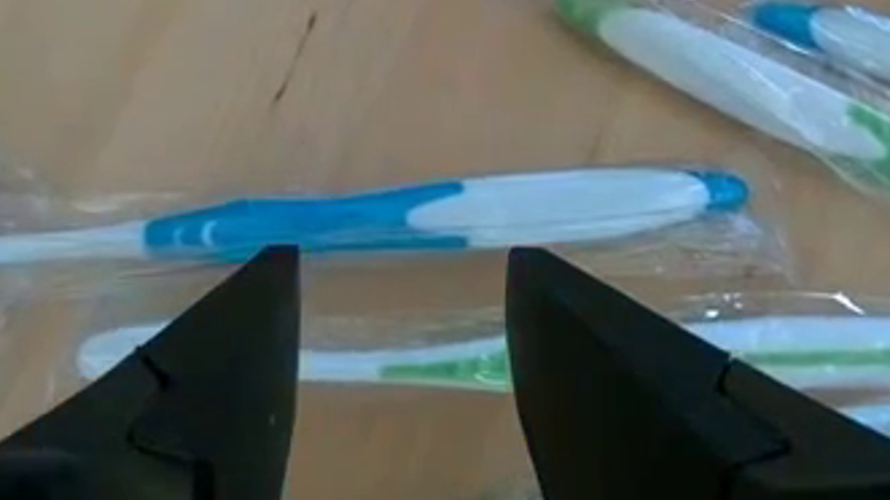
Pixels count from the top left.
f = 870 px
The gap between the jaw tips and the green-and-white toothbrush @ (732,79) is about 10 centimeters.
